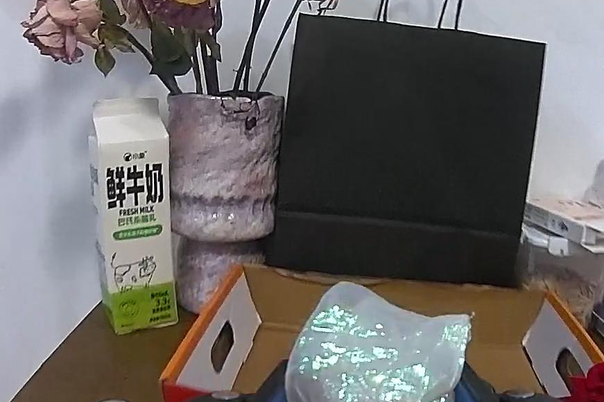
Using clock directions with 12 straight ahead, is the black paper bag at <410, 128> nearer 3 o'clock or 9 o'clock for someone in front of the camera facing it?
9 o'clock

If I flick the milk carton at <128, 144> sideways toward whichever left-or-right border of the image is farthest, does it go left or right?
right

